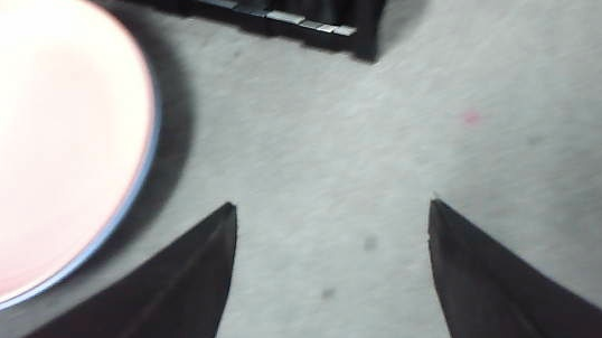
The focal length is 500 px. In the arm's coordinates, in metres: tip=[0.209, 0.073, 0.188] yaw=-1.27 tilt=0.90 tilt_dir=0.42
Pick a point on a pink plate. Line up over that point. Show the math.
Pink plate: pixel (41, 132)
Where the gripper would land: (373, 309)
Offset right in the image ≈ -0.207 m
Offset up in the image ≈ 0.104 m
Image right, in the arm's axes = (cos(yaw), sin(yaw)) = (cos(-1.27), sin(-1.27)) = (0.296, -0.955)
Image up, in the arm's axes = (-sin(yaw), cos(yaw)) = (0.955, 0.296)
Move = offset right * image right + offset up * image up = -0.207 * (0.296, -0.955) + 0.104 * (0.955, 0.296) = (0.038, 0.228) m
Target = tip + move = (0.209, 0.073) + (0.038, 0.228) = (0.247, 0.301) m
Length of the move = sqrt(0.038^2 + 0.228^2) = 0.231 m
Already lined up (within 0.02 m)? 0.231 >= 0.02, so no
